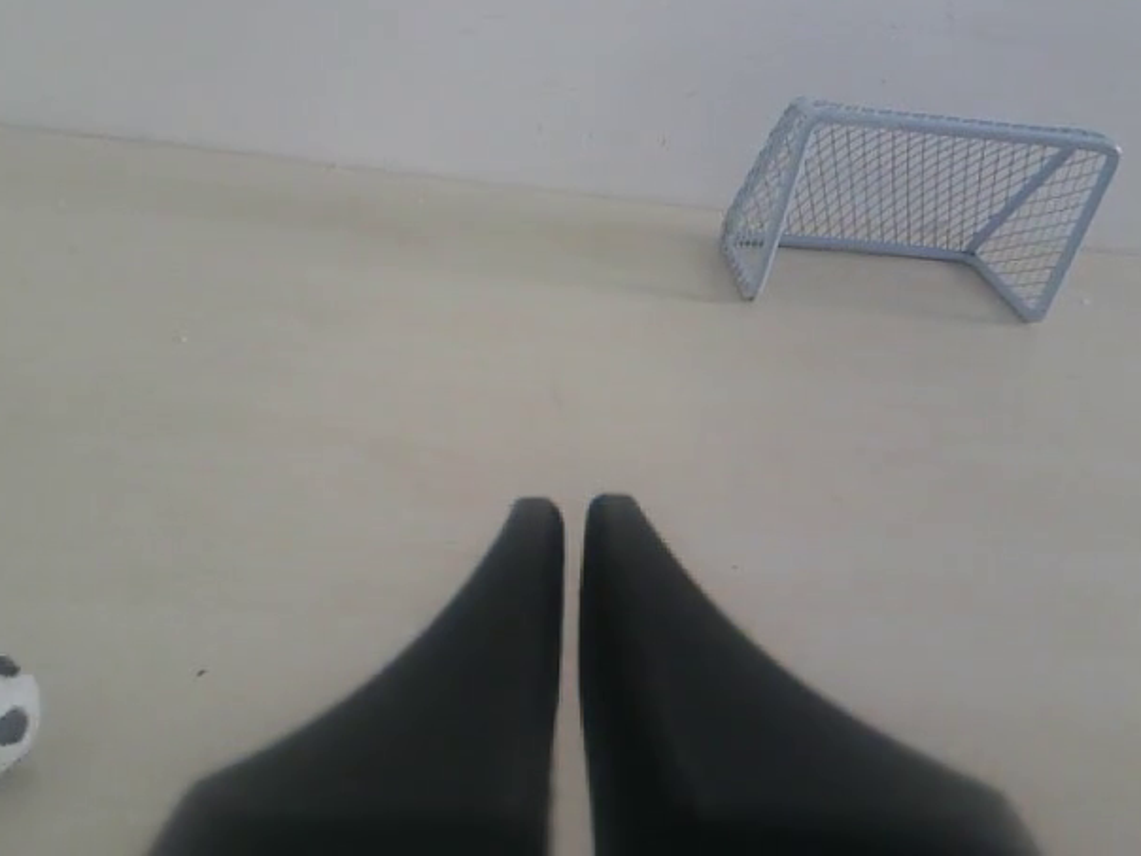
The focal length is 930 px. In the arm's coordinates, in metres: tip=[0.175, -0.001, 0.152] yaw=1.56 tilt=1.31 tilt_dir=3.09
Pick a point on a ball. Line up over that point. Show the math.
Ball: pixel (4, 717)
Where the gripper would land: below the picture
Gap right in the picture ≈ -0.143 m
Gap up in the picture ≈ 0.081 m
Picture right, in the arm's axes = (cos(yaw), sin(yaw)) = (cos(1.56), sin(1.56)) = (0.011, 1.000)
Picture up, in the arm's axes = (-sin(yaw), cos(yaw)) = (-1.000, 0.011)
Move = gap right · picture right + gap up · picture up = -0.143 · (0.011, 1.000) + 0.081 · (-1.000, 0.011) = (-0.083, -0.142) m
Goal = tip + move = (0.175, -0.001) + (-0.083, -0.142) = (0.092, -0.143) m
Distance to move = √((-0.083)² + (-0.142)²) = 0.164 m
Lined up already (within 0.02 m)? 0.164 ≥ 0.02, so no
